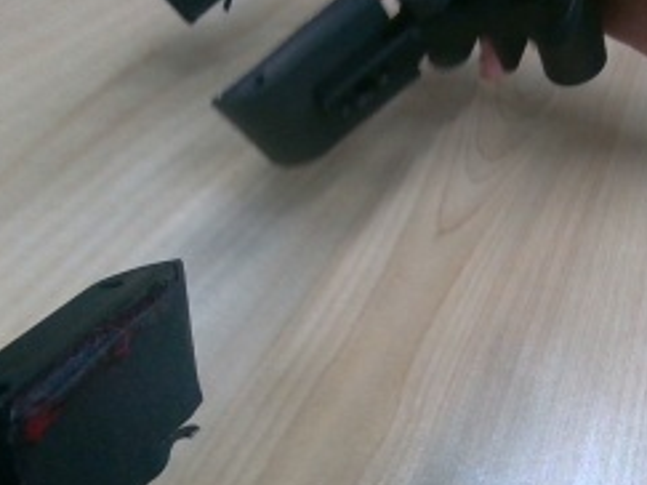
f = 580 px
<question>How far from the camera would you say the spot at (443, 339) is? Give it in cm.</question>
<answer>Around 17 cm.</answer>
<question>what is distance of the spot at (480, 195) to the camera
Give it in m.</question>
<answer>Around 0.21 m.</answer>
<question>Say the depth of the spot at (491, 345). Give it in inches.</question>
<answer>Around 7 in.</answer>
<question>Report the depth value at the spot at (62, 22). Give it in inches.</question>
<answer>Around 9 in.</answer>
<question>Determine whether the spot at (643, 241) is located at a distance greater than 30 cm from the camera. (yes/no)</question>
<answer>No.</answer>
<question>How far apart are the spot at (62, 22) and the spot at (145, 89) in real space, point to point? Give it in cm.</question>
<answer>Around 5 cm.</answer>
